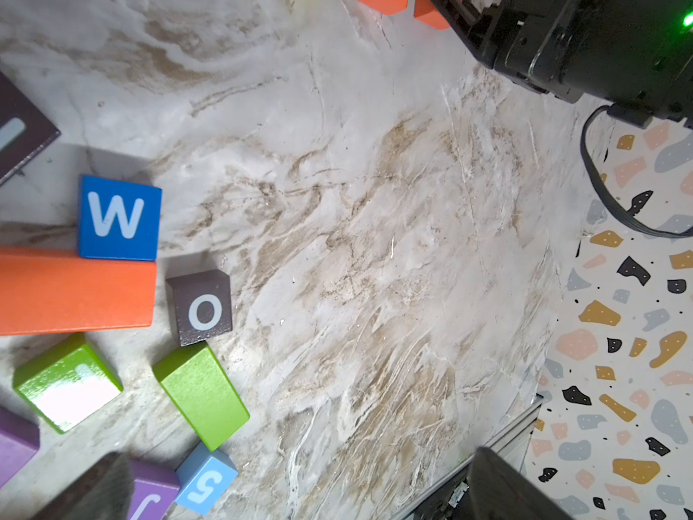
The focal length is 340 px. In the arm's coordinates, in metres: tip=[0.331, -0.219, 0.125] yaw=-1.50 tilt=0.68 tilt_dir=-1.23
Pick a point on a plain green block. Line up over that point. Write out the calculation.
Plain green block: pixel (190, 375)
Spot straight below the gripper: (181, 336)
Error right in the picture: about 0.002 m
Error up in the picture: about -0.022 m
Picture right, in the arm's axes = (cos(yaw), sin(yaw)) = (cos(-1.50), sin(-1.50)) = (0.071, -0.997)
Picture up, in the arm's axes = (-sin(yaw), cos(yaw)) = (0.997, 0.071)
Move = error right * picture right + error up * picture up = 0.002 * (0.071, -0.997) + (-0.022) * (0.997, 0.071) = (-0.022, -0.004) m
New position = tip + move = (0.331, -0.219) + (-0.022, -0.004) = (0.309, -0.223) m
Distance to move = sqrt((-0.022)^2 + (-0.004)^2) = 0.022 m
Lined up already (within 0.02 m)? 0.022 >= 0.02, so no
